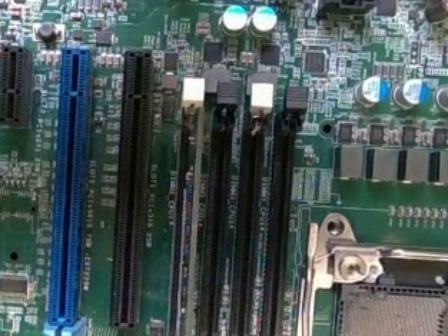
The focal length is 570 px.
| pixel column 317, row 191 distance to camera | 19 centimeters |
| pixel column 370, row 135 distance to camera | 20 centimeters |
| pixel column 96, row 104 distance to camera | 19 centimeters |
| pixel column 25, row 318 distance to camera | 18 centimeters |
| pixel column 414, row 187 distance to camera | 20 centimeters |
| pixel column 122, row 116 distance to camera | 18 centimeters |
| depth of pixel column 102, row 7 | 19 centimeters |
| pixel column 122, row 116 distance from pixel column 370, row 135 | 8 centimeters |
